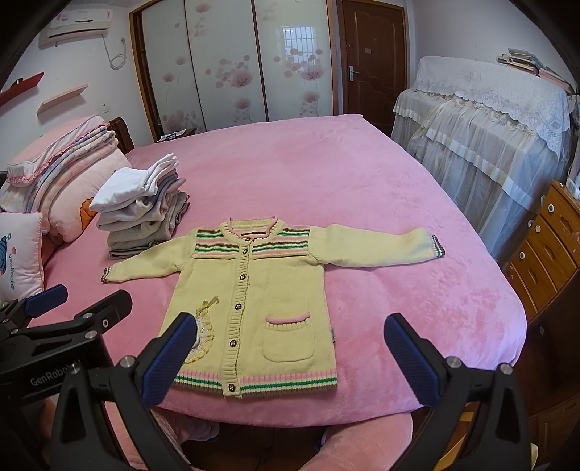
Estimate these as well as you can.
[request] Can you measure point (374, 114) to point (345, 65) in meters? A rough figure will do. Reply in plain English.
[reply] That's roughly 0.8 metres.
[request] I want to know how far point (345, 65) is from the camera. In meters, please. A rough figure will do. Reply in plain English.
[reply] Somewhere near 2.0 metres.
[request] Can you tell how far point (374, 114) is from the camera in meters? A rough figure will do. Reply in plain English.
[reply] 2.5 metres from the camera.
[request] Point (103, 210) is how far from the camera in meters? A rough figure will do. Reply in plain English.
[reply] Maybe 0.4 metres.
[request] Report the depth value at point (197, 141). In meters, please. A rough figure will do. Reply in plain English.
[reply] Maybe 1.4 metres.
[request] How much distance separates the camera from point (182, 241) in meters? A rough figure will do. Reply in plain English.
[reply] Depth: 0.5 metres.
